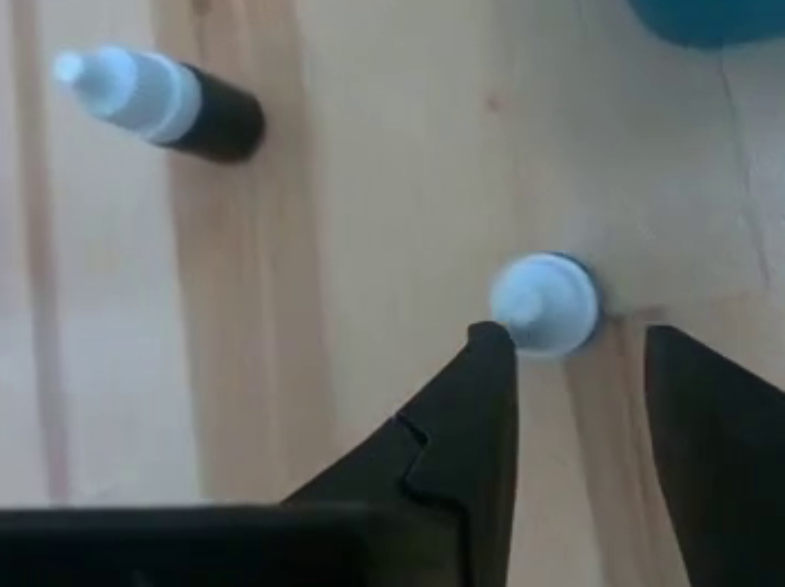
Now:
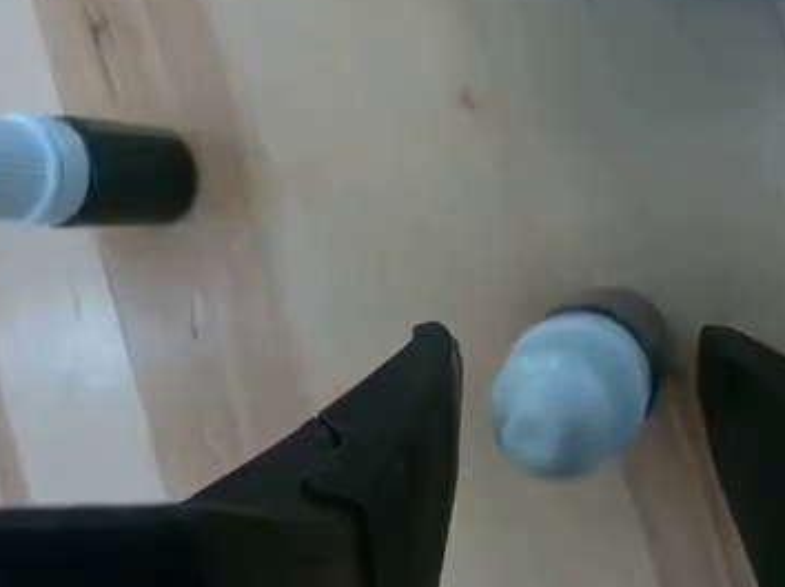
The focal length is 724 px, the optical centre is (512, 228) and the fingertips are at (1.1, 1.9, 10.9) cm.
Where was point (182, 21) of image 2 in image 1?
[273, 7]
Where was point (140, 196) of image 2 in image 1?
[225, 135]
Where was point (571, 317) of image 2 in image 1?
[551, 251]
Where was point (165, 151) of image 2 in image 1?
[248, 105]
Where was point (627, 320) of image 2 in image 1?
[585, 278]
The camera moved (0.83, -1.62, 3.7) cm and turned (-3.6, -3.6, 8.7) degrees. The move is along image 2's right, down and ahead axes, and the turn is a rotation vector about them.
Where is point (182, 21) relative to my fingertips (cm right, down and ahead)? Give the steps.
Match in image 1: (273, 7)
Lens distortion: small
Without the rotation = (273, 7) rotated by (3.6, 3.6, -8.7) degrees = (284, -3)
Disparity in x = 284 - 182 = 102 px
Pixels from centre = 284 - 512 = -228 px
Depth = (focal length * move right - pixels from centre * move ahead) / disparity = (724 * 0.83 - (-228) * 3.7) / 102 = (600.92 - (-843.6)) / 102 = 1444.52 / 102 = 14.2 cm
Right of the camera = (x - centre x) * depth / focal length = (182 - 512) * 14.2 / 724 = -6.5 cm
Down from the camera = (y - centre y) * depth / focal length = (21 - 228) * 14.2 / 724 = -4.1 cm
Offset = (right, down, depth) - fingertips = (-6.5, -4.1, 14.2) - (1.1, 1.9, 10.9) = (-7.6, -6.0, 3.3) cm
Would the fingertips close on that exact spot? no
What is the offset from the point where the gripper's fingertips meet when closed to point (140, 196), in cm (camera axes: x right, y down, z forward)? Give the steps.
Match in image 1: (225, 135)
Lens distortion: small
Without the rotation = (225, 135) rotated by (3.6, 3.6, -8.7) degrees = (260, 132)
Disparity in x = 260 - 140 = 120 px
Pixels from centre = 260 - 512 = -252 px
Depth = (focal length * move right - pixels from centre * move ahead) / disparity = (724 * 0.83 - (-252) * 3.7) / 120 = (600.92 - (-932.4)) / 120 = 1533.32 / 120 = 12.8 cm
Right of the camera = (x - centre x) * depth / focal length = (140 - 512) * 12.8 / 724 = -6.6 cm
Down from the camera = (y - centre y) * depth / focal length = (196 - 228) * 12.8 / 724 = -0.6 cm
Offset = (right, down, depth) - fingertips = (-6.6, -0.6, 12.8) - (1.1, 1.9, 10.9) = (-7.7, -2.5, 1.9) cm
Would the fingertips close on that exact spot? no
